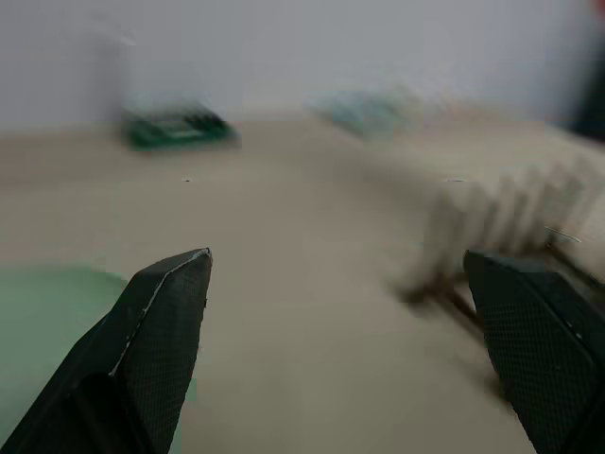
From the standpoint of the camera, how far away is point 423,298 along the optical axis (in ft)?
1.11

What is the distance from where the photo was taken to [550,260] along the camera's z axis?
0.40 m

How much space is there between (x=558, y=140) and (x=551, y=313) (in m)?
0.89

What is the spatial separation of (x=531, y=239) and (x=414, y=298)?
0.20 metres

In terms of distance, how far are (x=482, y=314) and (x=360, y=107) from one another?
2.505ft

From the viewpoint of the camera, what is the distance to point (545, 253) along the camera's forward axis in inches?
16.15

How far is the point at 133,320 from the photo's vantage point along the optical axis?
6.5 centimetres

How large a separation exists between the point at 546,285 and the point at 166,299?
76mm

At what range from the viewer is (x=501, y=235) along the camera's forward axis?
433 millimetres

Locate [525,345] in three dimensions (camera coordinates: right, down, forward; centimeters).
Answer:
(4.4, 2.4, 7.5)

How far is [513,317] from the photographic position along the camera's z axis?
0.259ft

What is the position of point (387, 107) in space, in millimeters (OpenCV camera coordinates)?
(182, -264, 827)

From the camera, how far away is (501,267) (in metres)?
0.09

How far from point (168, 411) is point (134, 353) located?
1.9 cm

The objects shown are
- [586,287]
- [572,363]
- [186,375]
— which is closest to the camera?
[572,363]

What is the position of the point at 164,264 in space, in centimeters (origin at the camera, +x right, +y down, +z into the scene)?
(-3.1, 0.8, 8.3)

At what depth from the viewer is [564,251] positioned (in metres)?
0.42

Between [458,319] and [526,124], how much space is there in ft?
2.38

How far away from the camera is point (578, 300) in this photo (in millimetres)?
70

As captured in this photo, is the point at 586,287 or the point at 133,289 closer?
the point at 133,289

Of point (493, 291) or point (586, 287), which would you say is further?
point (586, 287)

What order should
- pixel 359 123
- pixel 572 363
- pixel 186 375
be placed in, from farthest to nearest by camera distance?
pixel 359 123, pixel 186 375, pixel 572 363

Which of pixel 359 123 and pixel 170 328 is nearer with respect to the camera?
pixel 170 328
